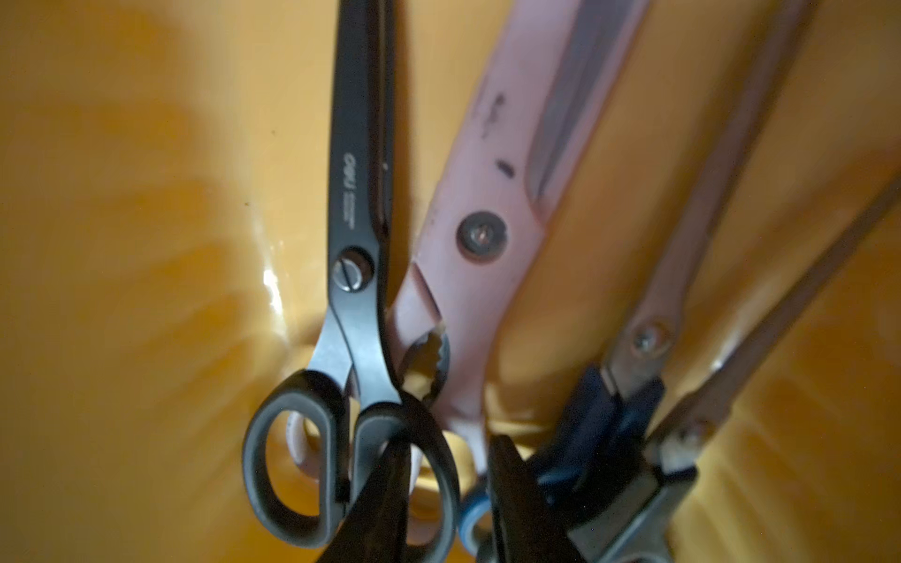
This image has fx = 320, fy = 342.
(1) How far are the tips of the gripper jaws from the shallow yellow plastic box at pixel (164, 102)? Report lengths in centimetres.
Solution: approx. 10.7 centimetres
(2) Camera-to-dark-blue-handled scissors at pixel (352, 346) range? Report lengths in centimetres.
Solution: approx. 8.2 centimetres
(3) how far up or down should you move the gripper, in its own frame, to line up on the dark-blue-handled scissors at pixel (352, 346)? Report lengths in centimetres.
Solution: 3.6 centimetres up
(4) left or right to line up w/ the dark-blue-handled scissors at pixel (352, 346)?
Solution: left
